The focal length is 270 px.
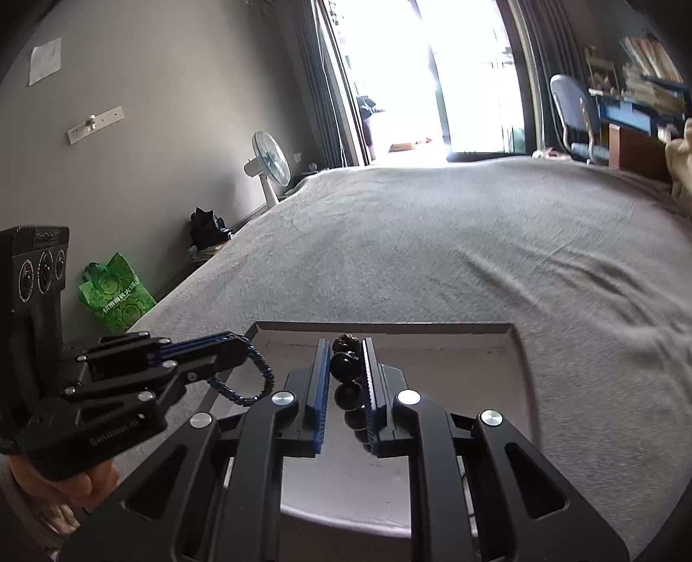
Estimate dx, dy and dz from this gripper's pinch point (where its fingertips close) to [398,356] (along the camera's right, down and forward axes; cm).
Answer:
(5.8, 4.0, 13.9)

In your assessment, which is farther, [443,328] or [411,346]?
[411,346]

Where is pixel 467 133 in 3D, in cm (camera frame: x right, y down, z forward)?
(116.3, -140.0, 199.0)

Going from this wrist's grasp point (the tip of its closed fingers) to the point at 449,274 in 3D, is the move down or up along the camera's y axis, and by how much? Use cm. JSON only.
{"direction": "up", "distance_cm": 4.9}

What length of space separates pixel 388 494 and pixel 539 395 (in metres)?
0.16

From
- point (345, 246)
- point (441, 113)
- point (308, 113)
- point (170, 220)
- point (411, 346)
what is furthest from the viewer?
point (308, 113)

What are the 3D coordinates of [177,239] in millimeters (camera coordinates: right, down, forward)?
(-966, -261, 1329)

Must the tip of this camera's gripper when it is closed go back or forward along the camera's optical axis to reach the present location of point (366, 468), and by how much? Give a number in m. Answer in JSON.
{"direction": "forward", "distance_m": 0.052}

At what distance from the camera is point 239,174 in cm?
166.6

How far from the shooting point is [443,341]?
254mm

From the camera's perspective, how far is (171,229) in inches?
50.40

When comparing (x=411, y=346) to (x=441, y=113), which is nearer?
(x=411, y=346)

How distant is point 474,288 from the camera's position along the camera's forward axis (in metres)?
0.33

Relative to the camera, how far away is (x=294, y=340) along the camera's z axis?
31.1cm

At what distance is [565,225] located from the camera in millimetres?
375

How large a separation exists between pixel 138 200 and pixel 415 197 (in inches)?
54.25

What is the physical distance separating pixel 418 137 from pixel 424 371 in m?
2.75

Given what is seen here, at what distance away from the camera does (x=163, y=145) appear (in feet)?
3.68

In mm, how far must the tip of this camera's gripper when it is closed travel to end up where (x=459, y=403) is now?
150

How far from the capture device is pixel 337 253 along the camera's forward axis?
0.47m

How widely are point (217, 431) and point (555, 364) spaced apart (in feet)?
0.95

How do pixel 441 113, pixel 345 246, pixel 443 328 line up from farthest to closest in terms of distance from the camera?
pixel 441 113
pixel 345 246
pixel 443 328

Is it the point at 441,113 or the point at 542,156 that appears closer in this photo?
the point at 542,156

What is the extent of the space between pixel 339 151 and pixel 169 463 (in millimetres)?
2522

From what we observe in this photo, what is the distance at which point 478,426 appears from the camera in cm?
6.2

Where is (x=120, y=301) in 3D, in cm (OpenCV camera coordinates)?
(-103.9, 8.1, 91.8)

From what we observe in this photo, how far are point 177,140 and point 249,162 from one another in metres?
0.54
